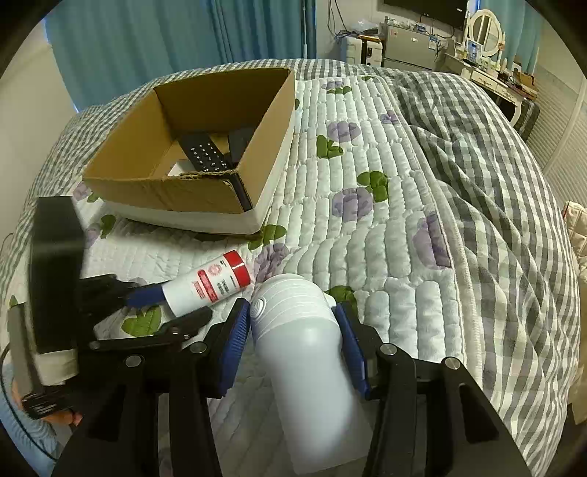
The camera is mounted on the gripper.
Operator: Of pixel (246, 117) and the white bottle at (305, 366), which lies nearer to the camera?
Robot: The white bottle at (305, 366), it seems.
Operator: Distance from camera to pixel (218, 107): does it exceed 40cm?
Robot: No
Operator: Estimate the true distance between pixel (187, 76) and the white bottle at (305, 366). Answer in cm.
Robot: ~69.6cm
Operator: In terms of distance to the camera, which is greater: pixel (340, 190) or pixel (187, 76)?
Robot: That would be pixel (187, 76).
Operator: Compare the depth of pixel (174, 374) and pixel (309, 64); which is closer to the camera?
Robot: The closer one is pixel (174, 374).
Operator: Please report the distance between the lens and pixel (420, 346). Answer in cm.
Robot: 8.7cm, roughly.
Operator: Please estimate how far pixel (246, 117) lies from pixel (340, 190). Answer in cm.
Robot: Estimated: 18.7cm.
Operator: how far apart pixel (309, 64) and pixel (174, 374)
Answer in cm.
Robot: Estimated: 60.5cm.
